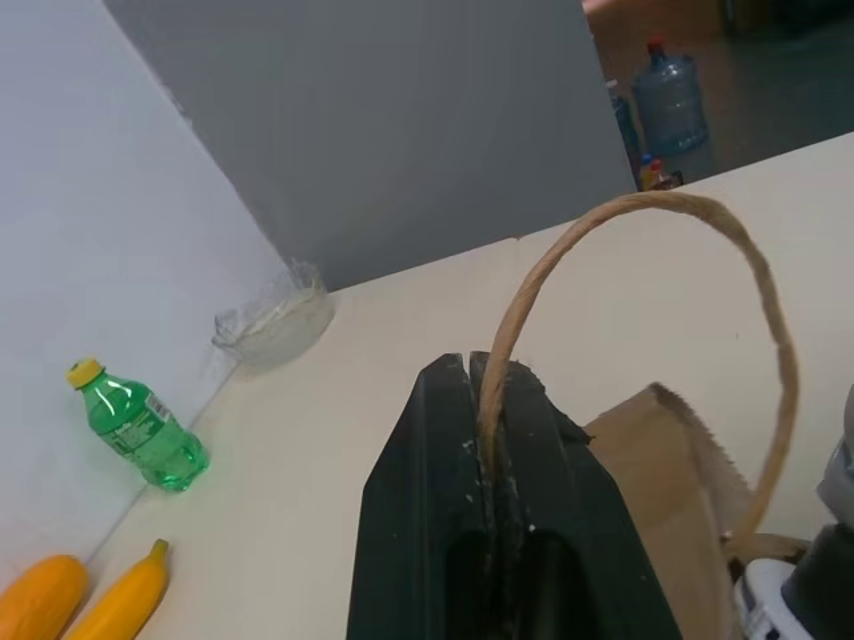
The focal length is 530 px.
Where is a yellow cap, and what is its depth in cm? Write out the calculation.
Location: (87, 370)
Opposite edges: (71, 384), (95, 360)
Size in the image = sqrt((95 - 71)**2 + (384 - 360)**2) = 34 px
Real size ~ 2.9 cm
Distance from the camera = focal length * real size / size in the image = 530 * 2.9 / 34 = 45.2 cm
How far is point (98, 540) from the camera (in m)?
0.527
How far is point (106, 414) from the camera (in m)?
0.491
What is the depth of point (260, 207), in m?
0.804
